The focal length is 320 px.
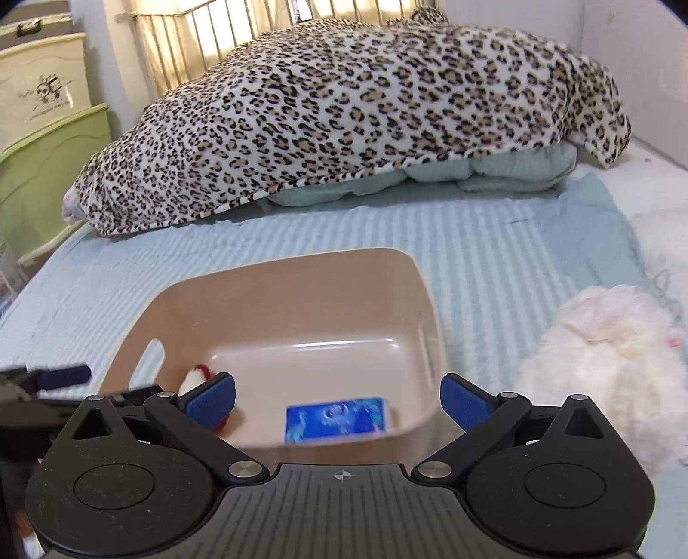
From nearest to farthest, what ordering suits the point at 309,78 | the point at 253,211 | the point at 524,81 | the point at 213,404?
the point at 213,404, the point at 524,81, the point at 309,78, the point at 253,211

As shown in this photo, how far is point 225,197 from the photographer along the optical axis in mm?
639

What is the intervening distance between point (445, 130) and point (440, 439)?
49.2 centimetres

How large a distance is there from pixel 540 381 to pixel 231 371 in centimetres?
32.8

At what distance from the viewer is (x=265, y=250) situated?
55.7 centimetres

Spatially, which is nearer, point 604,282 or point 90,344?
point 604,282

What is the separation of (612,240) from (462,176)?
0.335 m

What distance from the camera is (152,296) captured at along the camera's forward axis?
0.509 meters

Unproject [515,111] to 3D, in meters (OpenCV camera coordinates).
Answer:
(0.298, -0.330, 0.424)

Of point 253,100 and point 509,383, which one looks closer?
point 509,383

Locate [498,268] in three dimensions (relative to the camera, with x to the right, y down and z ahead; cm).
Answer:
(21.8, -4.6, 41.3)

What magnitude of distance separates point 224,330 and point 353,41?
1.943ft

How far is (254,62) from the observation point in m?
0.536

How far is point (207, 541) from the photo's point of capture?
37 millimetres

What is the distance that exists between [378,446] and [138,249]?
0.770 meters

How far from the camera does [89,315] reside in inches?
19.84

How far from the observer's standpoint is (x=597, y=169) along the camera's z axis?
466 millimetres

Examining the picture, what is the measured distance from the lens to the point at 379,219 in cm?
56.8

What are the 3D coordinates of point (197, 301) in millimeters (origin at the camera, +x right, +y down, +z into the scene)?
(-172, -1, 355)

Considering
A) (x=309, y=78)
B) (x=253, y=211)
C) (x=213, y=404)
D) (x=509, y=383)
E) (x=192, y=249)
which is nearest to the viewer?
(x=213, y=404)

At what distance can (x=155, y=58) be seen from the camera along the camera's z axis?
1.110m

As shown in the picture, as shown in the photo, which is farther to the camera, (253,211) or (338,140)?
(253,211)

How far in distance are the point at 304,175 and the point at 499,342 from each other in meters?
0.465
